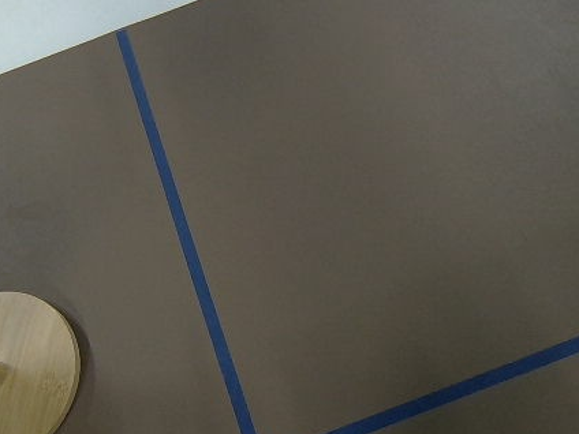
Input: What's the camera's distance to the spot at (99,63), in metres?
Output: 0.572
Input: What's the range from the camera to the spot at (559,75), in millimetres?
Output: 518
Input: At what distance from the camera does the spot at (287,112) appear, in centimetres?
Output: 53.2
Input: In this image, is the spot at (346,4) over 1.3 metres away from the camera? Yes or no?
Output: No
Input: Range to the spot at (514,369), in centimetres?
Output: 43.8
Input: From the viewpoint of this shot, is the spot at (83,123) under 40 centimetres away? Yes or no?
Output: No
